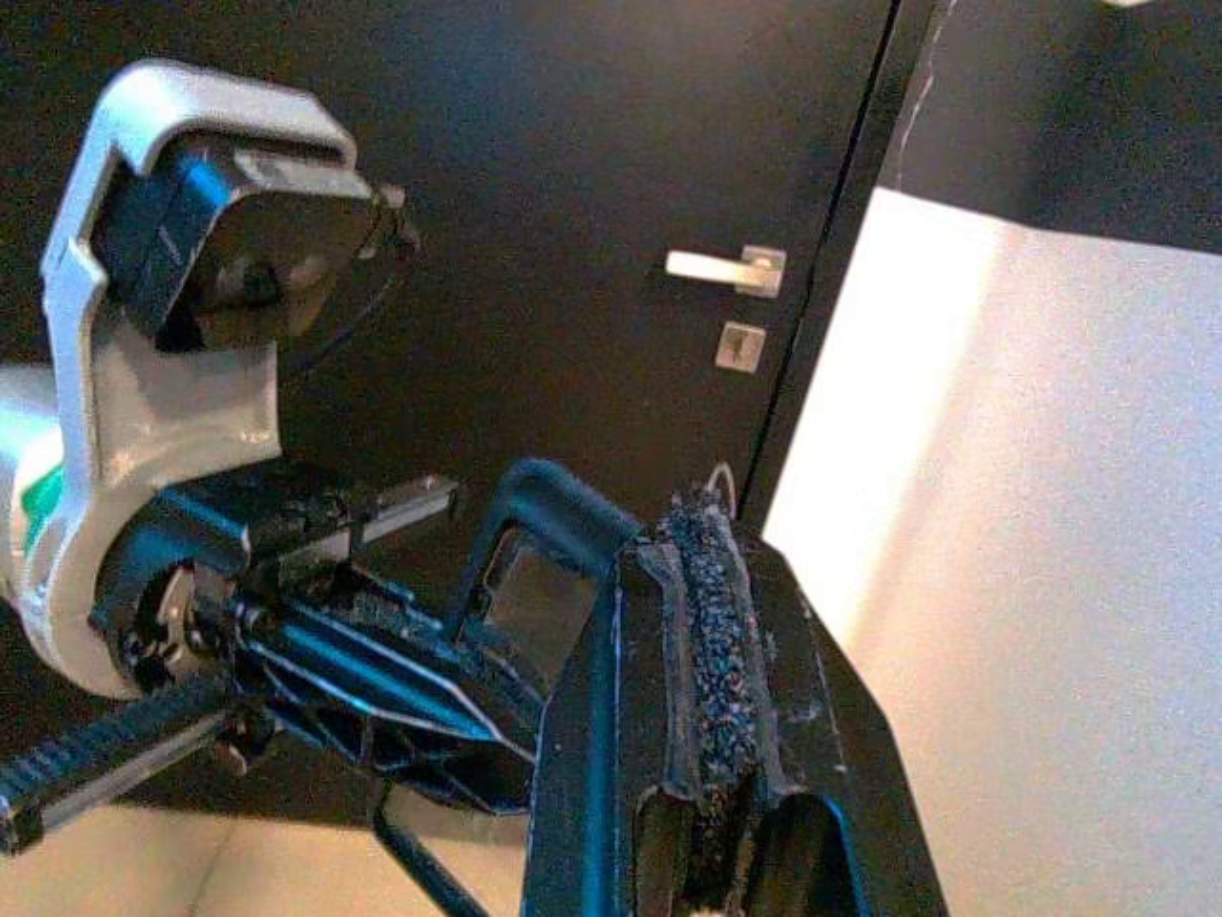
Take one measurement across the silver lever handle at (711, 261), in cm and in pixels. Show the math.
Actual span ~ 12.7 cm
Edges: (669, 253), (782, 276)
Span in pixels = sqrt((782 - 669)**2 + (276 - 253)**2) = 115 px
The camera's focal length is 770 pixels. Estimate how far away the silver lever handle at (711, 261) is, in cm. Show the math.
Depth = focal length * actual span / span in pixels = 770 * 12.7 / 115 = 85.0 cm
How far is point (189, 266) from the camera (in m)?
0.136
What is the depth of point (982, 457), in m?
0.907
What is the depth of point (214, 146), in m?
0.135
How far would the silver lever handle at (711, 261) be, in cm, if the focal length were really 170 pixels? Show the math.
Depth = focal length * actual span / span in pixels = 170 * 12.7 / 115 = 18.8 cm
